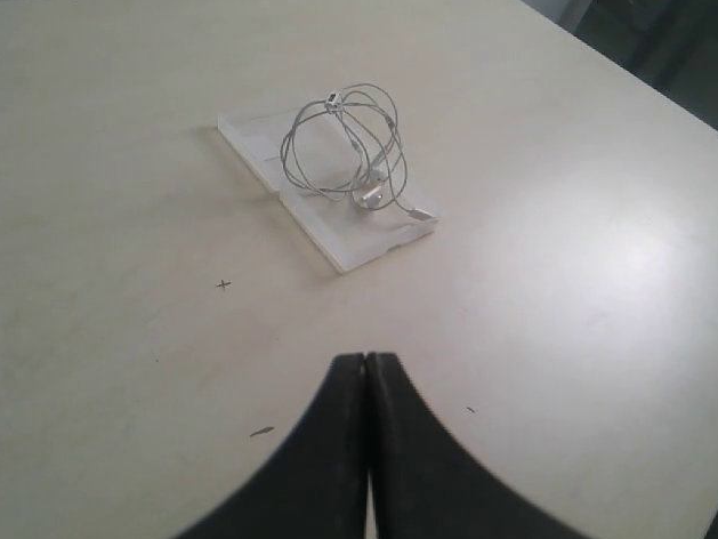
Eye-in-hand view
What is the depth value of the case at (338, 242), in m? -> 0.431
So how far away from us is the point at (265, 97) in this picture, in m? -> 0.532
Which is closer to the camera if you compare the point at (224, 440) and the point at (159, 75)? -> point at (224, 440)
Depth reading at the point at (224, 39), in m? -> 0.579
